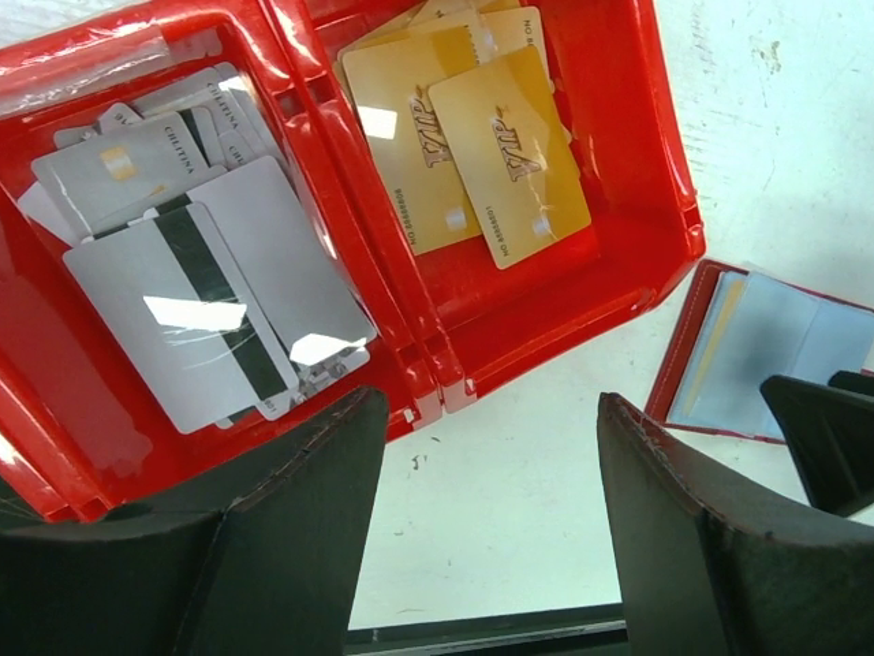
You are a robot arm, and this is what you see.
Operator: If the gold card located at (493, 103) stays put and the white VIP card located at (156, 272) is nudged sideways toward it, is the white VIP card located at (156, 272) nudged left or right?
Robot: Right
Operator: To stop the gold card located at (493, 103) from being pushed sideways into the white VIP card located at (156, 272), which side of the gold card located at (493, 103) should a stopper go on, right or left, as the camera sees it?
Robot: Left
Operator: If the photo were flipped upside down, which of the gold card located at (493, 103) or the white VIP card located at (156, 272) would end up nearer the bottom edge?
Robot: The gold card
